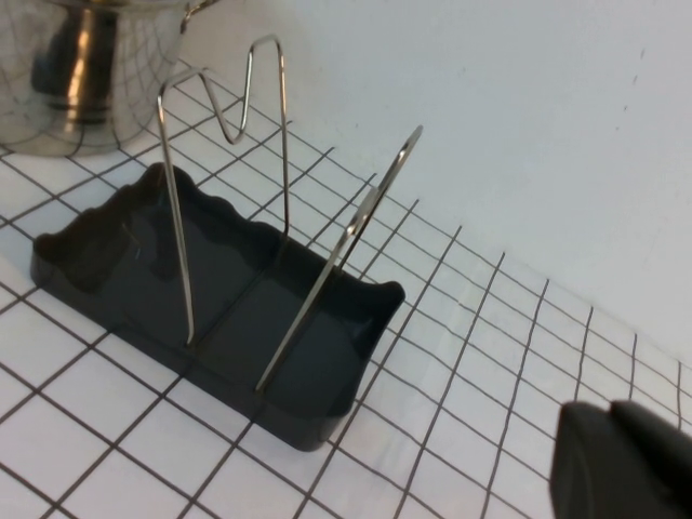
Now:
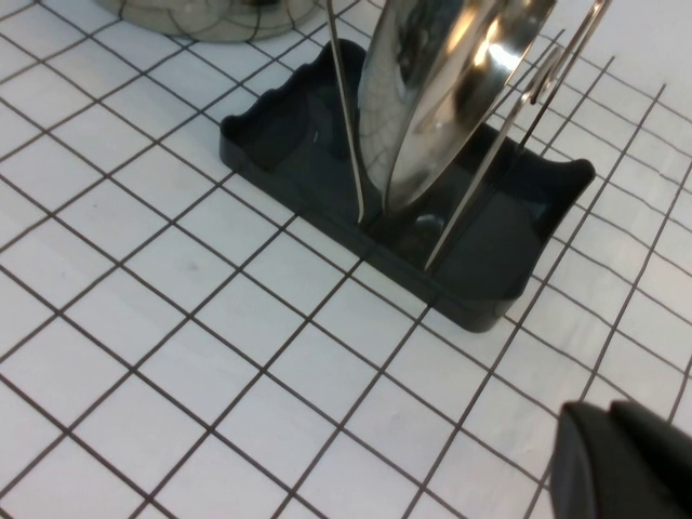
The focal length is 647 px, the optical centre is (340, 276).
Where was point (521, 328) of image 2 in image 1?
[338, 448]
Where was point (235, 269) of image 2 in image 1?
[31, 391]
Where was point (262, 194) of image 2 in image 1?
[71, 309]
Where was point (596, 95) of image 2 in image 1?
[404, 232]
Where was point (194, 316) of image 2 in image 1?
out of view
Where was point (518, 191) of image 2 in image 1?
[336, 315]
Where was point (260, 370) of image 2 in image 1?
[52, 505]
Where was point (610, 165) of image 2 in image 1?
[417, 294]
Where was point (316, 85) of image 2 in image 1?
[140, 204]
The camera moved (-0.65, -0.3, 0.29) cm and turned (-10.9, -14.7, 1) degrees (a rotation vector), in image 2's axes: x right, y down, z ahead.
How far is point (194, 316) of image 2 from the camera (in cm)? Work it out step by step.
In image 1: out of view, so can't triangulate
Estimated depth ≈ 34.0 cm
